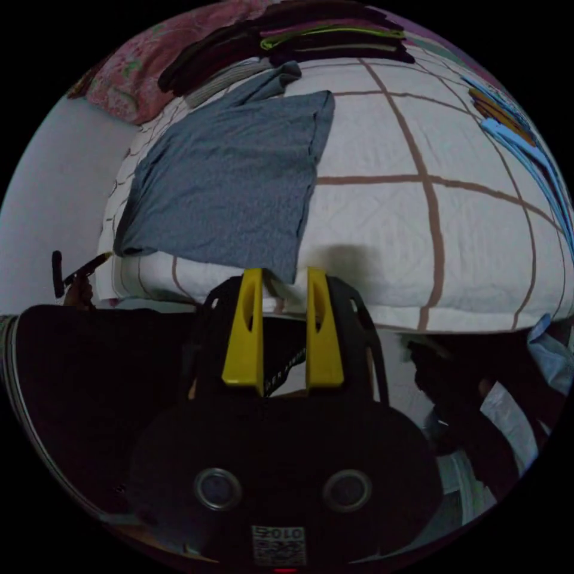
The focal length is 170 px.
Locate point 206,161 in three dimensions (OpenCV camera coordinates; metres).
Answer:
(-0.158, -0.270, 0.256)

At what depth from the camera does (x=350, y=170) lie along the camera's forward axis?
0.177m

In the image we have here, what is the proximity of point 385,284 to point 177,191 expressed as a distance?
0.429m

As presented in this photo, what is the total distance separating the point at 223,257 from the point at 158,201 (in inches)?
11.53

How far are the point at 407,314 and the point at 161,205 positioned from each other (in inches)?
21.21

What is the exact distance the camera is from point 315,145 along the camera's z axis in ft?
0.616

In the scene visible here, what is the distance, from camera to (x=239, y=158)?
0.766ft

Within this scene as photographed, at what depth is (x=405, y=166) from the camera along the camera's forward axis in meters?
0.147

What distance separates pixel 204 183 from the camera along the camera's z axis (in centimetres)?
25.8

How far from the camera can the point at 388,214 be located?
0.164 metres

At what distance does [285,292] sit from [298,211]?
0.355 ft

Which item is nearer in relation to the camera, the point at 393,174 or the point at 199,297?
the point at 393,174

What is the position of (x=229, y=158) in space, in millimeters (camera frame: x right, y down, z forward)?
(-100, -252, 240)

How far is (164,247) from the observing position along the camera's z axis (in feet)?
0.980

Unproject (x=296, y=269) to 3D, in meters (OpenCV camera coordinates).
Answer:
(0.015, -0.031, 0.211)

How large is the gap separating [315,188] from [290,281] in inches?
5.11

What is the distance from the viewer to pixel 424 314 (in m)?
0.183

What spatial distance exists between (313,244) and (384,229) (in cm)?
8.9

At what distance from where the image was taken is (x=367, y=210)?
173mm

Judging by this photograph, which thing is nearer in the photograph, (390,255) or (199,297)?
(390,255)
